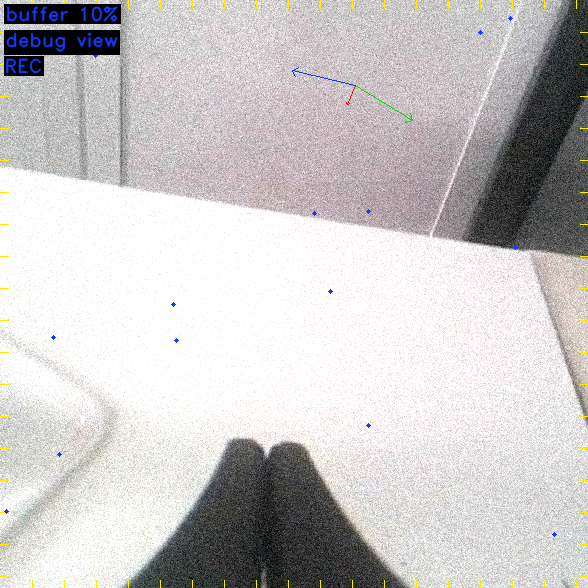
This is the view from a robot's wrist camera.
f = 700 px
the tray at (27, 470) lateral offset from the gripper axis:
left by 5.9 inches
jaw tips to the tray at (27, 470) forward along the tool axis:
11.3 inches
